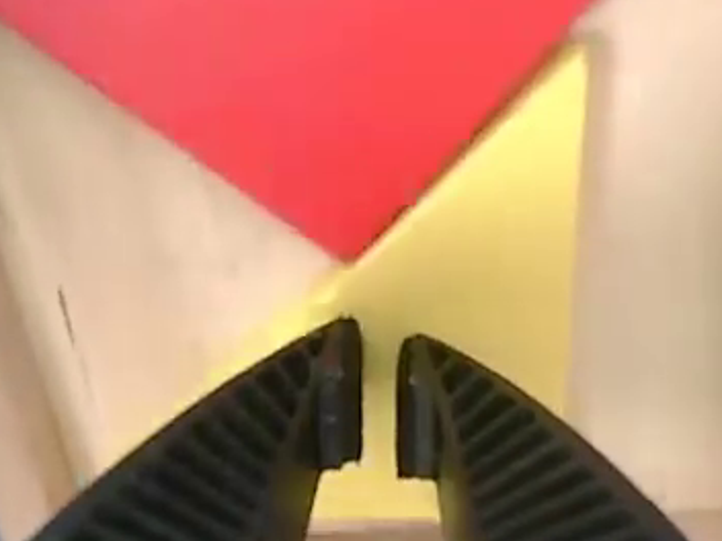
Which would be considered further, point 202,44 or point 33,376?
point 33,376

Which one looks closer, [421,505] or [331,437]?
[331,437]

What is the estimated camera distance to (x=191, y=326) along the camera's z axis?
0.140 m

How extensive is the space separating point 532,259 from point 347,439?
1.37 inches

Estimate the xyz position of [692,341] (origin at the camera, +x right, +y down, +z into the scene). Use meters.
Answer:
(0.047, 0.010, 0.133)

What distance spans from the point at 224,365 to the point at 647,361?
63 millimetres

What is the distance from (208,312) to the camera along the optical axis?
0.139m

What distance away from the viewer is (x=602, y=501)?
9.6cm

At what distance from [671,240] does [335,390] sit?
0.164 feet

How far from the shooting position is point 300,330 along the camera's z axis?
0.448 feet

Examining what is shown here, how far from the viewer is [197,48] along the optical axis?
114 millimetres

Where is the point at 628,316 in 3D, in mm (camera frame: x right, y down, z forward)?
(38, 7, 133)

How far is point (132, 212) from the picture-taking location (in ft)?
0.428

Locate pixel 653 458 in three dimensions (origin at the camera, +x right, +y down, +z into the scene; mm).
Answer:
(45, 29, 146)

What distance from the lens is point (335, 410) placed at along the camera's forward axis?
0.379ft

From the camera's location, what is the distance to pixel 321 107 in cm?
11.7

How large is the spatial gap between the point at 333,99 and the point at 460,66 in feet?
0.054

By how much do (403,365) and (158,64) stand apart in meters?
0.050

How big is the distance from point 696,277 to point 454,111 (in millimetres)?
42

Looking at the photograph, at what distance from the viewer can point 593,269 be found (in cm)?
13.0

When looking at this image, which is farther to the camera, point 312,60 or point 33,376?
point 33,376
